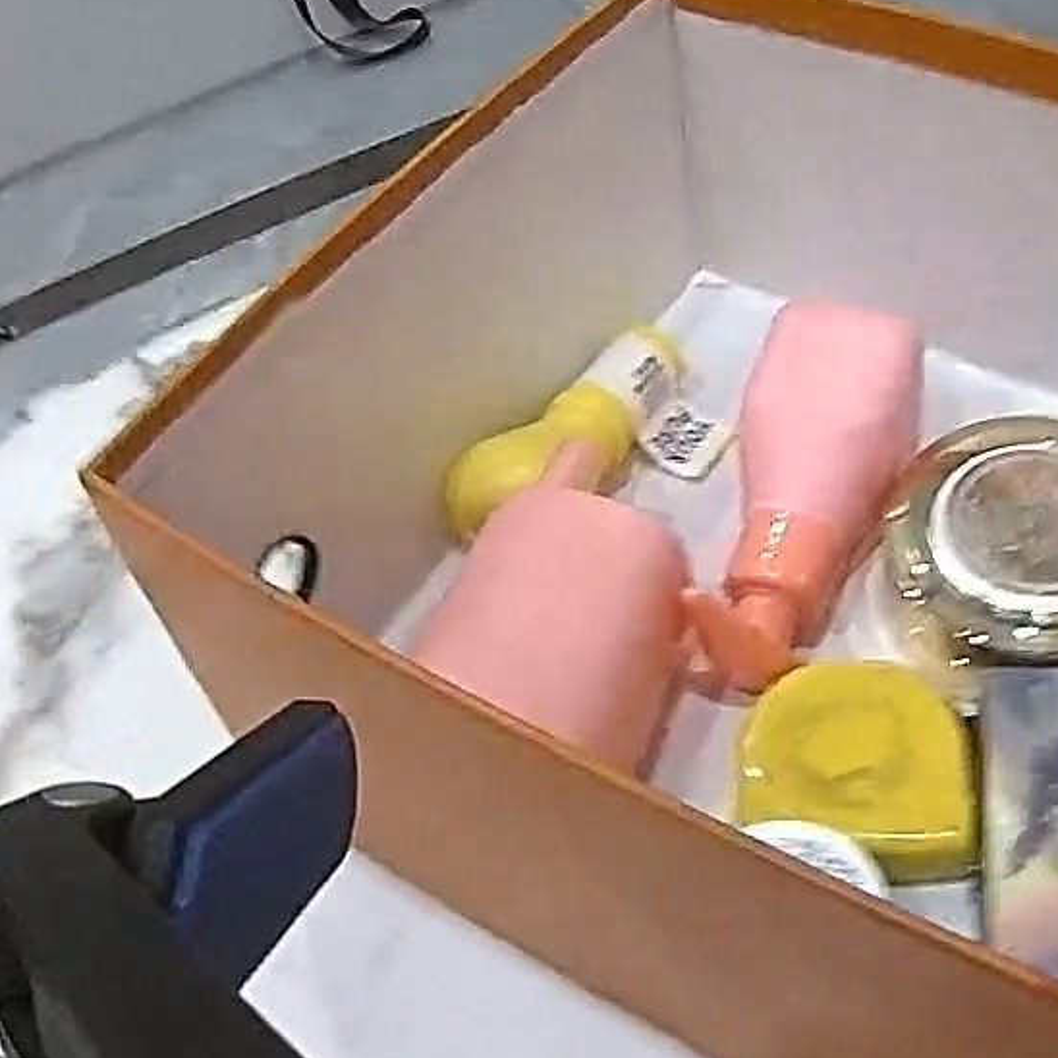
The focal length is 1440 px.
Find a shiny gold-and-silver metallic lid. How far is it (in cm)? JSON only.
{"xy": [1030, 528], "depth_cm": 34.0}
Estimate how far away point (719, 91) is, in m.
0.397
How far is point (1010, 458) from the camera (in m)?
0.355
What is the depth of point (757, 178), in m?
0.414
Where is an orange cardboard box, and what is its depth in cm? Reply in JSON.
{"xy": [518, 792], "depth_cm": 22.4}
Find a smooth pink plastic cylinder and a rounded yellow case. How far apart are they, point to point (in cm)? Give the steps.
Smooth pink plastic cylinder: pixel (547, 618), depth: about 30.1 cm
Rounded yellow case: pixel (860, 763), depth: about 30.9 cm
Difference in the image plane: about 7.6 cm
Depth difference = 30.9 - 30.1 = 0.8 cm
Straight-line distance = sqrt(difference in the image plane^2 + depth difference^2) = sqrt(7.6^2 + 0.8^2) = 7.6 cm
